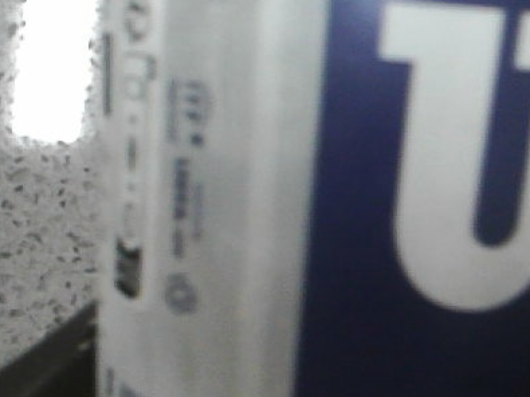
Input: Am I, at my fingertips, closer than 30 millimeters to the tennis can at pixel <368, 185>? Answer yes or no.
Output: No.
